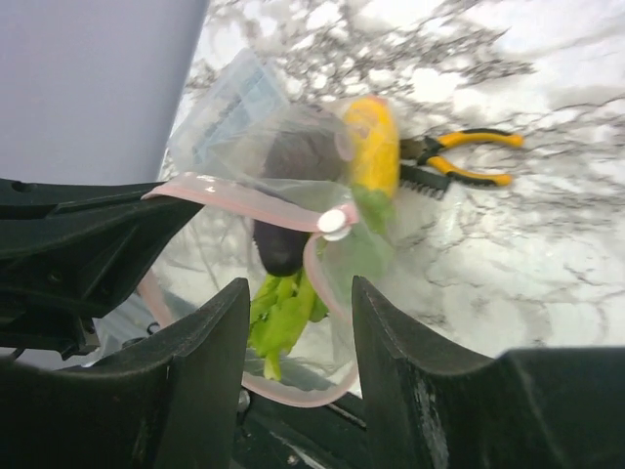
Please compare pixel (465, 112) and pixel (58, 217) and say which is nearer to the camera.
[A] pixel (58, 217)
[B] pixel (465, 112)
Answer:
A
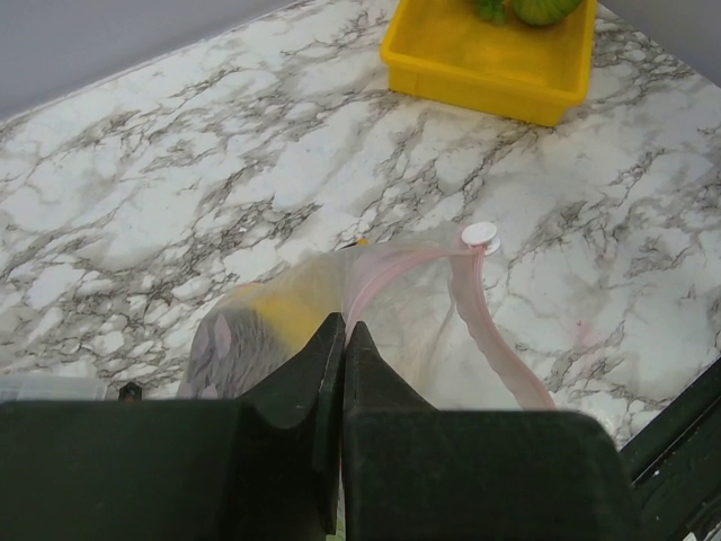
Please compare pixel (650, 296) and pixel (251, 53) and say which is nearer to the camera.
[A] pixel (251, 53)
[B] pixel (650, 296)
Answer:
B
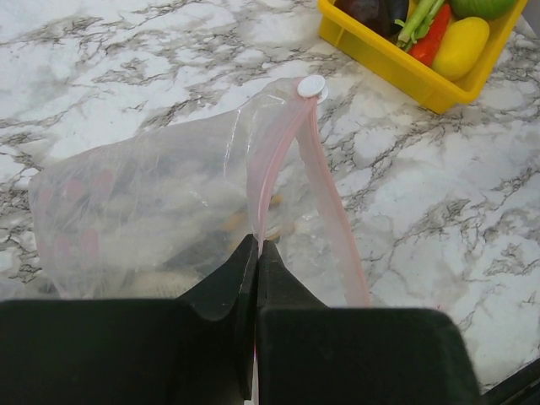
Please compare pixel (354, 103) and pixel (1, 291) and say which is nearer to the camera.
[A] pixel (1, 291)
[B] pixel (354, 103)
Answer:
A
